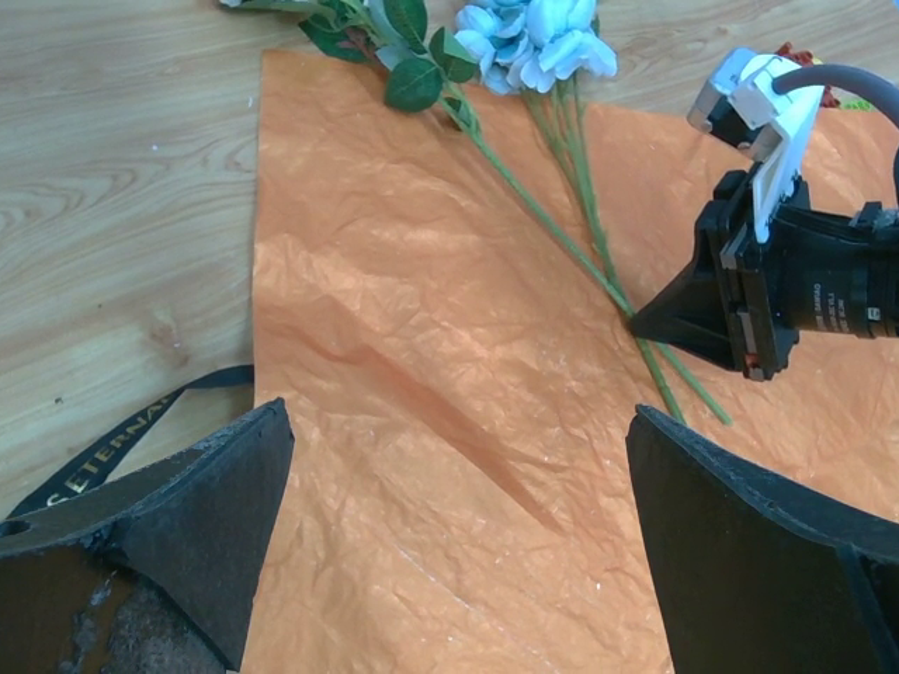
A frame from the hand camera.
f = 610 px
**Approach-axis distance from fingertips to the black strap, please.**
About 4.9cm

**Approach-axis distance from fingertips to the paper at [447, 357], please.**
About 14.2cm

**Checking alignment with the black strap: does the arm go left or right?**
Left

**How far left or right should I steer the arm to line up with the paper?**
Left by 0.9cm

